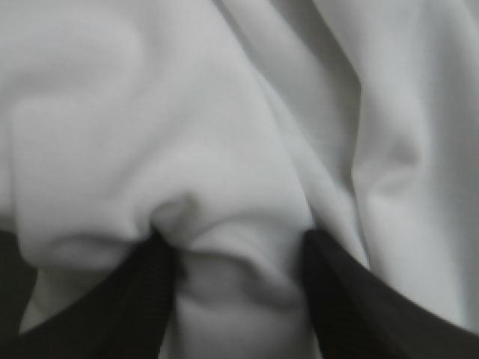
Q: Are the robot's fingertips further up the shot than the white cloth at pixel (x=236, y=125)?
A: No.
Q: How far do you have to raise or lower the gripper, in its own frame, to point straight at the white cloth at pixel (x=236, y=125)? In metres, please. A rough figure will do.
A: It's 0.04 metres up.
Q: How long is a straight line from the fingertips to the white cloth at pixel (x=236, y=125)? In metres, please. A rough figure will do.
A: I estimate 0.04 metres.
